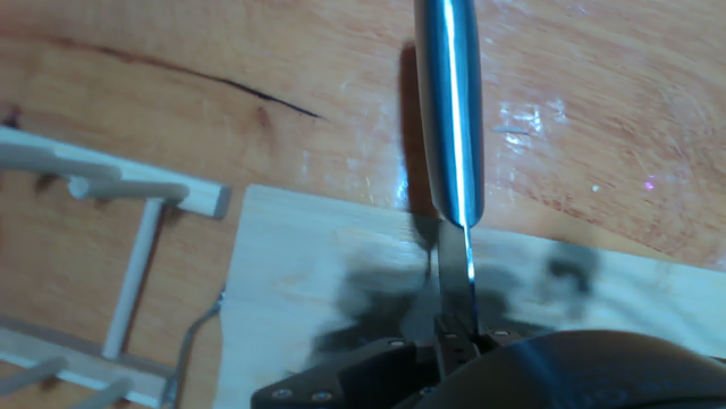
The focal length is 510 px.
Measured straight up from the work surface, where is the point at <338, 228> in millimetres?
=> 17 mm.
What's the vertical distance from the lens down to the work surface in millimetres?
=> 311 mm.
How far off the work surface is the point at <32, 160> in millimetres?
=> 96 mm.
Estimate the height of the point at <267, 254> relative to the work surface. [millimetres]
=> 17 mm.
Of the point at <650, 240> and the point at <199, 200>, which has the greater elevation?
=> The point at <199, 200>.
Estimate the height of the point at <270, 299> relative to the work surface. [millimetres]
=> 17 mm.
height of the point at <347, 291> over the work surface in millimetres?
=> 17 mm.
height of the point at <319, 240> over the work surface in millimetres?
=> 17 mm.
